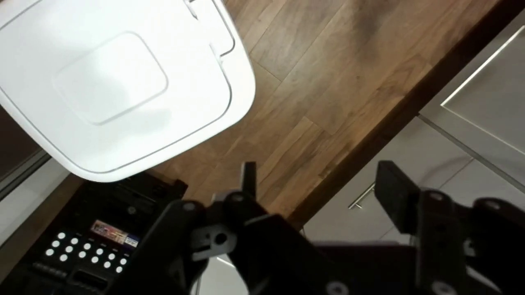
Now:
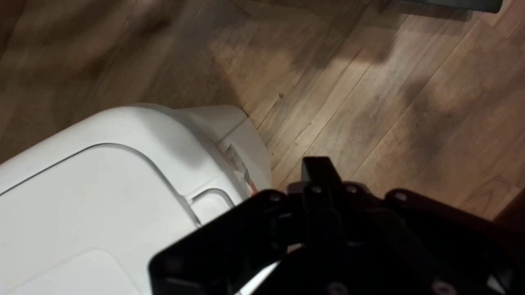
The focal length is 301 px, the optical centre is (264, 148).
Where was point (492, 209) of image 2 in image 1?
[409, 82]
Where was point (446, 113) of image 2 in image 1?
out of view
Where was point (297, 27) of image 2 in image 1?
out of view
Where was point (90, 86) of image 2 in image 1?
out of view
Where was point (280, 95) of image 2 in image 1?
out of view
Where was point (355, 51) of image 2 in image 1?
out of view
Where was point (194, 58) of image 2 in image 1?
out of view
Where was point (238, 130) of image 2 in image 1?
out of view
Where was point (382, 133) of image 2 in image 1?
[331, 13]
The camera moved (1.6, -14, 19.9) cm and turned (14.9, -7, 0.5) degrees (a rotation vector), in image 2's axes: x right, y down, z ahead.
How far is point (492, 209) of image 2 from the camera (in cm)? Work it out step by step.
Match in image 1: (409, 82)
Lens distortion: small
With the camera's turn undone = (409, 82) rotated by (-14.9, 7, -0.5) degrees = (453, 158)
Parallax in y = 158 - 209 = -51 px
Pixels from centre = 158 - 148 = 10 px
Depth = (focal length × move down - pixels from centre × move ahead) / parallax = (301 × (-14) - 10 × 19.9) / (-51) = (-4214 - 199) / (-51) = -4413 / (-51) = 86.5 cm
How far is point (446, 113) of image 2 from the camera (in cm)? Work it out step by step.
Match in image 1: out of view, so can't triangulate
Depth by eye ≈ 82.1 cm
